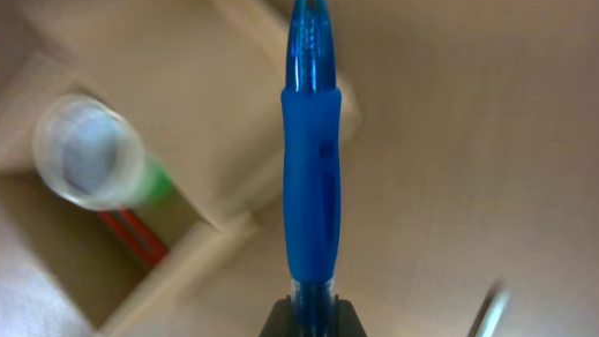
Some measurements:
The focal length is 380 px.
How far is pixel <38, 278> from where the picture was taken? (Unit: inches) Tell me briefly.
Looks like 16.6 inches.

Report the point-to-point distance between pixel <466, 84> and pixel <38, 278>. (Unit: inches) Tell me briefly.
Roughly 18.9 inches.

For this image, determine the depth of pixel <455, 309>. (Unit: inches) Tell me briefly.
About 11.9 inches from the camera.

Say how far pixel <455, 309> is from pixel <576, 159>. (Unit: inches) Tell me briefly.
Just about 6.0 inches.

Could you estimate how far pixel <576, 159> is from the camera? (Unit: inches) Tell me briefly.
Somewhere near 10.9 inches.

Report the depth value at pixel <466, 84>. (Unit: inches) Tell me briefly.
Roughly 11.7 inches from the viewpoint.

